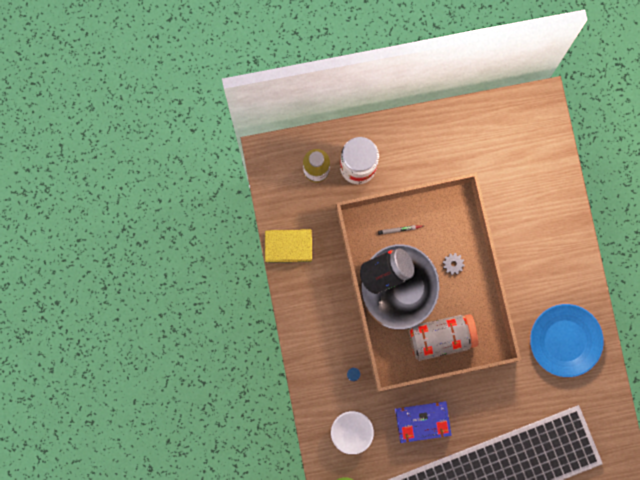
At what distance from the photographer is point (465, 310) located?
3162 millimetres

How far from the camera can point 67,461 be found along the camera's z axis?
3.924 meters

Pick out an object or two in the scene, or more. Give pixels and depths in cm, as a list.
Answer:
- gear (456,261): 316.4 cm
- bottle (316,165): 308.4 cm

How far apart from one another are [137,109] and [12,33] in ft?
1.322

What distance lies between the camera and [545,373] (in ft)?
10.326

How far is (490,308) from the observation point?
3.163 metres

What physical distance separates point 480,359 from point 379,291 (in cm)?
26.2

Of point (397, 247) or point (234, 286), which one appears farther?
point (234, 286)

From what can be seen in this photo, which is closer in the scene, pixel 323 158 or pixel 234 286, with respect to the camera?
pixel 323 158

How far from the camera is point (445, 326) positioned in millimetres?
3088

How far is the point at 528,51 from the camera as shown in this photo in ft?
10.202

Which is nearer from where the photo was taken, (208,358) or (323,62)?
(323,62)

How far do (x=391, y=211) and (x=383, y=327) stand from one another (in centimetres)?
24.8

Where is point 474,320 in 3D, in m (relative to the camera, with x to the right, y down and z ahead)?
(0.325, 0.169, 3.159)

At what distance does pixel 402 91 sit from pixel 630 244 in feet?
3.456

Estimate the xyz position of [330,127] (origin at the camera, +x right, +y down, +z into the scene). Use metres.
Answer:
(0.023, -0.241, 3.218)

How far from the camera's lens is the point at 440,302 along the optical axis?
3.164 meters

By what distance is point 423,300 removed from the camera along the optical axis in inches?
123.20
